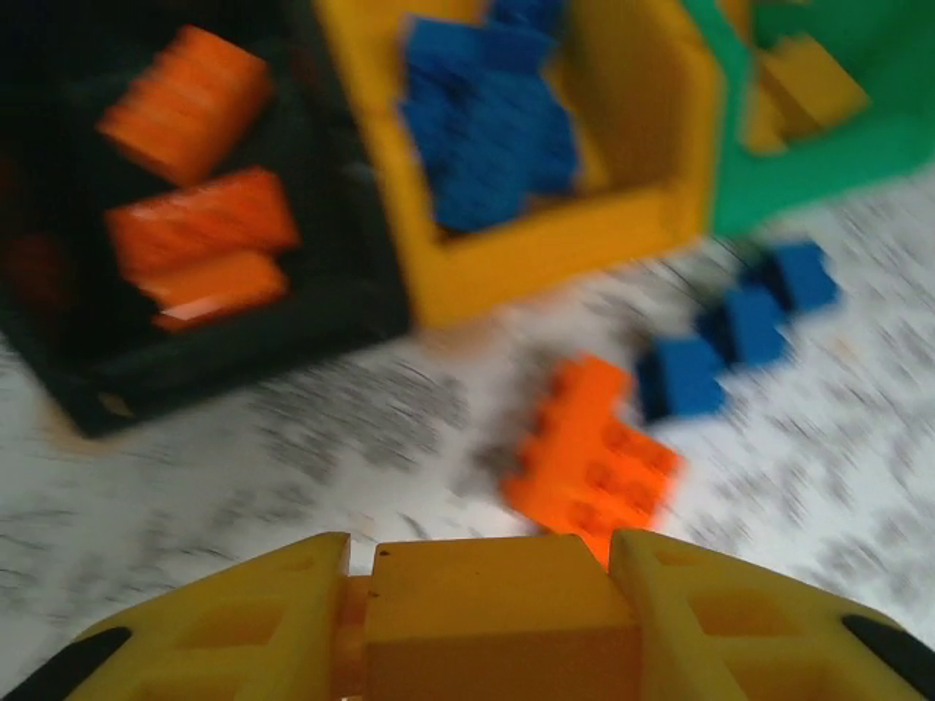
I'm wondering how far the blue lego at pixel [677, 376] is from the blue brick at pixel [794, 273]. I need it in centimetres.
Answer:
about 7 centimetres
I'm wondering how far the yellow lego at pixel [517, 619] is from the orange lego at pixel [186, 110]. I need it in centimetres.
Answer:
about 24 centimetres
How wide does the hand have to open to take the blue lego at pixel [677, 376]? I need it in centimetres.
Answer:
about 3 centimetres
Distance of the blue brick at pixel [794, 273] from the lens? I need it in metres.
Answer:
about 0.23 metres
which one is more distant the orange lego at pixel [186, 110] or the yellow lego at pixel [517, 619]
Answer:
the orange lego
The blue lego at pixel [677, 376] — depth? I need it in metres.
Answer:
about 0.21 metres
